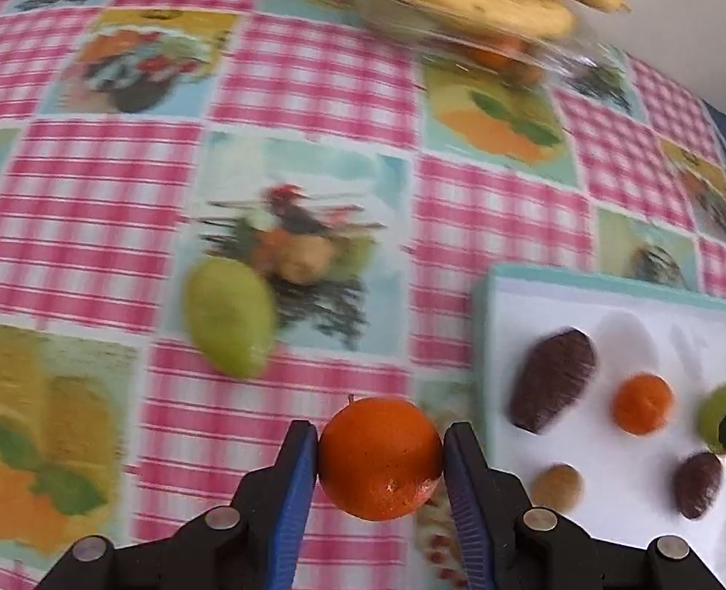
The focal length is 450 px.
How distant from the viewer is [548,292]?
0.238 m

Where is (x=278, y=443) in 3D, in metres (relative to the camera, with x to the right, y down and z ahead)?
(-0.038, 0.065, 0.191)

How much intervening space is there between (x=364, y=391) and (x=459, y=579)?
10.4 cm

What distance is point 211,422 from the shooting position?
7.38 inches

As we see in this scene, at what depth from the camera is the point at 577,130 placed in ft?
1.002

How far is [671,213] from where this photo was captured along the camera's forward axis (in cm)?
29.6

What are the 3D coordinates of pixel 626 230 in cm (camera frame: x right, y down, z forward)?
(18.4, -4.7, 27.7)

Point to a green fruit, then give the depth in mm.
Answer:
[230, 320], 172 mm

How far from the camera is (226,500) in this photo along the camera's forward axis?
0.577 ft

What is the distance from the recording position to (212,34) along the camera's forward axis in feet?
0.866

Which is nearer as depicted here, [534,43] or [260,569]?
[260,569]

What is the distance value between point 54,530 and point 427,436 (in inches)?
6.99

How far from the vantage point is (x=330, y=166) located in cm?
24.4

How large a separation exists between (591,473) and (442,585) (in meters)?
0.103

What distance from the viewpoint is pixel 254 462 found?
0.185m

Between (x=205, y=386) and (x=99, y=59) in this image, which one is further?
(x=99, y=59)

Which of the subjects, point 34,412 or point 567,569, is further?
point 34,412

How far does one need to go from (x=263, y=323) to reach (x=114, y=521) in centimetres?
11.4
